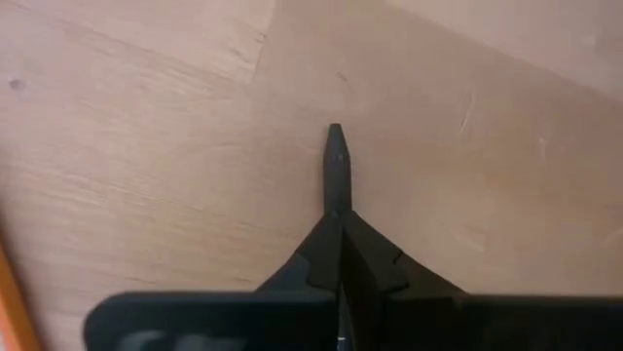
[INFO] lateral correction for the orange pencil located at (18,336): left
